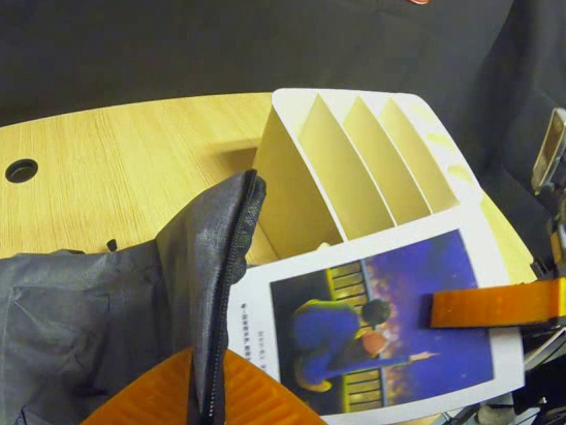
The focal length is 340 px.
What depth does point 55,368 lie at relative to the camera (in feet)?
0.810

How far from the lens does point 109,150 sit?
0.490 meters

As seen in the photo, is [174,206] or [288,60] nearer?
[174,206]

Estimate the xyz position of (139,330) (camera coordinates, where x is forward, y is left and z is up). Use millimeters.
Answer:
(313, 150, -147)

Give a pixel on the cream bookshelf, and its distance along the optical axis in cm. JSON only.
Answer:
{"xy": [358, 162], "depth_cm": 41.0}

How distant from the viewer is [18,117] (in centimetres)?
43.1

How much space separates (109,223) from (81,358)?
0.706 feet

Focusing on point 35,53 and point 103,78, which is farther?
point 103,78

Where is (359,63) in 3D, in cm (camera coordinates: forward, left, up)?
(71.6, -20.7, 40.1)

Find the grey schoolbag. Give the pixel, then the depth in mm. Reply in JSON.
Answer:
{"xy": [59, 328], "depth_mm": 276}

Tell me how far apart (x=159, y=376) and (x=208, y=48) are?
617mm

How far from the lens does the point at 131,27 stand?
0.418m

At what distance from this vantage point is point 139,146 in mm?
518

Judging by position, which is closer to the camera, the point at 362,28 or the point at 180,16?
the point at 180,16

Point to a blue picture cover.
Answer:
[379,328]

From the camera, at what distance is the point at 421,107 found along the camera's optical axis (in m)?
0.547

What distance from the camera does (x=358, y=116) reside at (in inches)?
18.99

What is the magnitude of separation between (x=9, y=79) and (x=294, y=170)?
0.483m

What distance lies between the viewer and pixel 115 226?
40.8cm

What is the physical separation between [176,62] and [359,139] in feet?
1.201

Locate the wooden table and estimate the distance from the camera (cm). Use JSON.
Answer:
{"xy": [80, 152], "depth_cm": 46.8}
